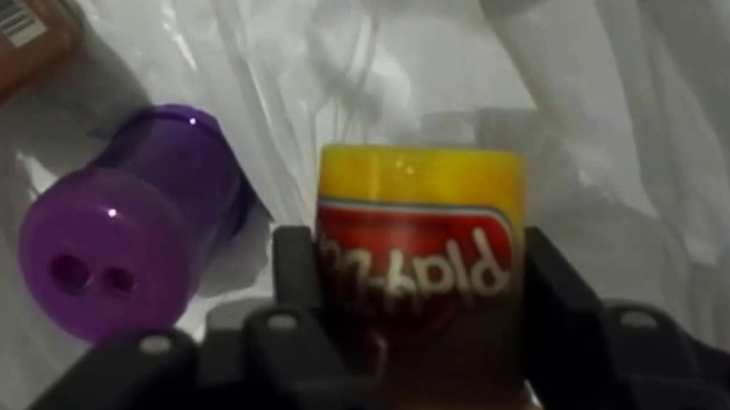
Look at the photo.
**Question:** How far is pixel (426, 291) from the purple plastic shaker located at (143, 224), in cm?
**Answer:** 7.7 cm

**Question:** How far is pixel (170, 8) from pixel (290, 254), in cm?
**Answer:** 9.8 cm

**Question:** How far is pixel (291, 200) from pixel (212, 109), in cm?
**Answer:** 3.4 cm

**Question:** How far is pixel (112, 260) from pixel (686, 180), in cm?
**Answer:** 14.2 cm

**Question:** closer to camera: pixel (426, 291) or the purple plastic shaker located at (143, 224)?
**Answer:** Pixel (426, 291)

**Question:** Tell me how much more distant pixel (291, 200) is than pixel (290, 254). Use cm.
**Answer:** 8.7 cm

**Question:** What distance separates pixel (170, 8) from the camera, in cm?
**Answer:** 21.9 cm

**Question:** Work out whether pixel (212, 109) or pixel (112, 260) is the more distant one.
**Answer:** Pixel (212, 109)

